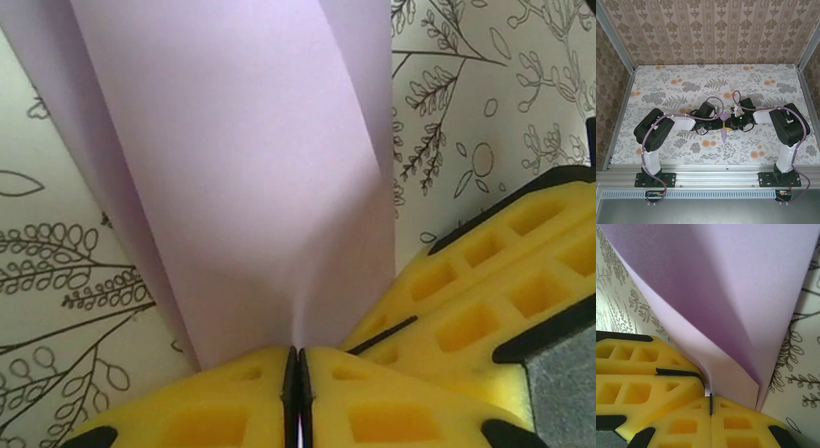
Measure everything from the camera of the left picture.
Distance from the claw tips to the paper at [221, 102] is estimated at 2 inches.
